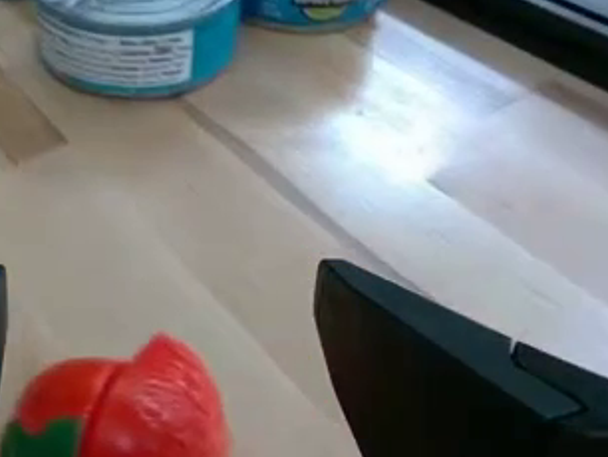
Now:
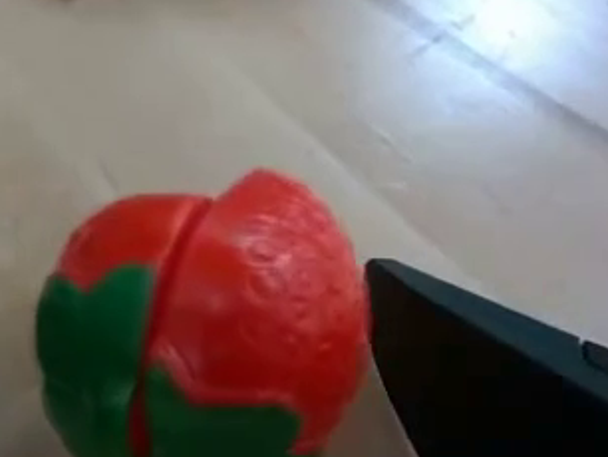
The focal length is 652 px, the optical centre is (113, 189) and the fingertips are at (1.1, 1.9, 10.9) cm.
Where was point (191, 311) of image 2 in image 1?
[106, 450]
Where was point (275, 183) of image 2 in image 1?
[167, 351]
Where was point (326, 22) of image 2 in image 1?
[220, 189]
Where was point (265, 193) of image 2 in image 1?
[159, 360]
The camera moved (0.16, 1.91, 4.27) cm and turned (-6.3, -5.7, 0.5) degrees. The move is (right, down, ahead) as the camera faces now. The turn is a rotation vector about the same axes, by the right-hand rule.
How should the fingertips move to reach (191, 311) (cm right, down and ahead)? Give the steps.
In image 1: (106, 450)
Lens distortion: small
With the camera's turn undone = (106, 450) rotated by (6.3, 5.7, -0.5) degrees = (172, 371)
Disparity in y = 371 − 311 = 60 px
Pixels from centre = 371 − 189 = 182 px
Depth = (focal length × move down − pixels from centre × move ahead) ÷ disparity = (652 × 1.91 − 182 × 4.27) ÷ 60 = (1245.32 − 777.14) ÷ 60 = 468.18 ÷ 60 = 7.8 cm
Right of the camera = (x − centre x) × depth ÷ focal length = (191 − 113) × 7.8 ÷ 652 = 0.9 cm
Down from the camera = (y − centre y) × depth ÷ focal length = (311 − 189) × 7.8 ÷ 652 = 1.5 cm
From the fingertips = (right, down, depth) − fingertips = (0.9, 1.5, 7.8) − (1.1, 1.9, 10.9) = (-0.2, -0.4, -3.1) cm
If I closed now, would that point be between the fingertips? maybe
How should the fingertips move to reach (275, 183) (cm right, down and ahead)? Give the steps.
In image 1: (167, 351)
Lens distortion: small
With the camera's turn undone = (167, 351) rotated by (6.3, 5.7, -0.5) degrees = (232, 277)
Disparity in y = 277 − 183 = 94 px
Pixels from centre = 277 − 189 = 88 px
Depth = (focal length × move down − pixels from centre × move ahead) ÷ disparity = (652 × 1.91 − 88 × 4.27) ÷ 94 = (1245.32 − 375.76) ÷ 94 = 869.56 ÷ 94 = 9.3 cm
Right of the camera = (x − centre x) × depth ÷ focal length = (275 − 113) × 9.3 ÷ 652 = 2.3 cm
Down from the camera = (y − centre y) × depth ÷ focal length = (183 − 189) × 9.3 ÷ 652 = -0.1 cm
From the fingertips = (right, down, depth) − fingertips = (2.3, -0.1, 9.3) − (1.1, 1.9, 10.9) = (1.2, -2.0, -1.6) cm
If I closed now, would that point be between the fingertips? no
